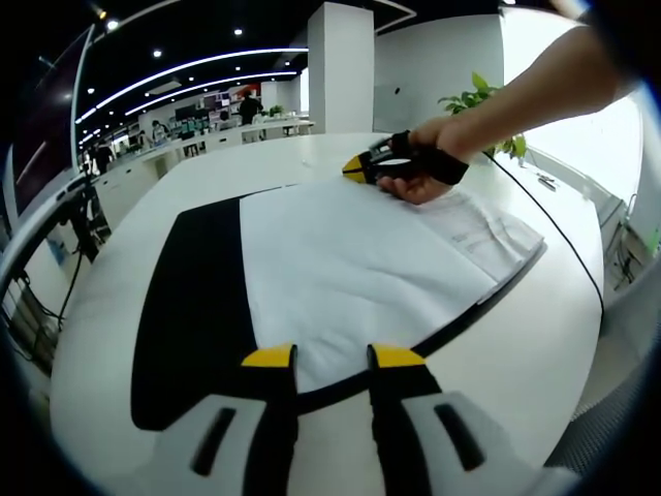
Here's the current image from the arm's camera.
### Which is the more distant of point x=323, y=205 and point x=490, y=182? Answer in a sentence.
Point x=490, y=182 is farther.

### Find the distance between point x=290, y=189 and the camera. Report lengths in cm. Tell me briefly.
Roughly 32.8 cm.

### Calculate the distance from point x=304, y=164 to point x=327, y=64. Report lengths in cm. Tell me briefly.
Looks like 259.4 cm.

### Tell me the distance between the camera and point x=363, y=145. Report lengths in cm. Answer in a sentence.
It's about 68.8 cm away.

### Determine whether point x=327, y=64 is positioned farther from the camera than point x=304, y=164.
Yes

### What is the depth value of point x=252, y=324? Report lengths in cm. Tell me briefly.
Estimated at 13.6 cm.

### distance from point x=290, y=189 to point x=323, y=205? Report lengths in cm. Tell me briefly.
Roughly 8.6 cm.

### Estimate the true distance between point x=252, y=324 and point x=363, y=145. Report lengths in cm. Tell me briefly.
Somewhere around 70.4 cm.

